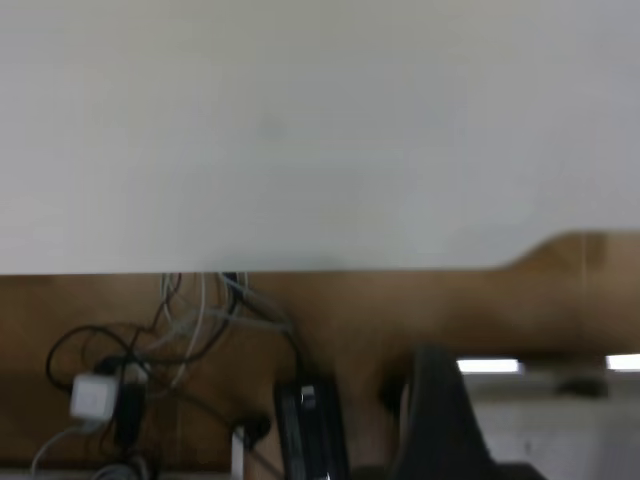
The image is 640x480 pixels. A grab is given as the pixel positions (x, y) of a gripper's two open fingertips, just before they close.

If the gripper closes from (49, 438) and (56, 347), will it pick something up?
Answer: No

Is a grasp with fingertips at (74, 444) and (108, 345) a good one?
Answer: Yes

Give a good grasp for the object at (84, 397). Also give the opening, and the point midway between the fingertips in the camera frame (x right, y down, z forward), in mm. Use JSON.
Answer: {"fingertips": [[89, 434], [108, 359]], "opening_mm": 56, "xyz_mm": [-170, 112, 463]}

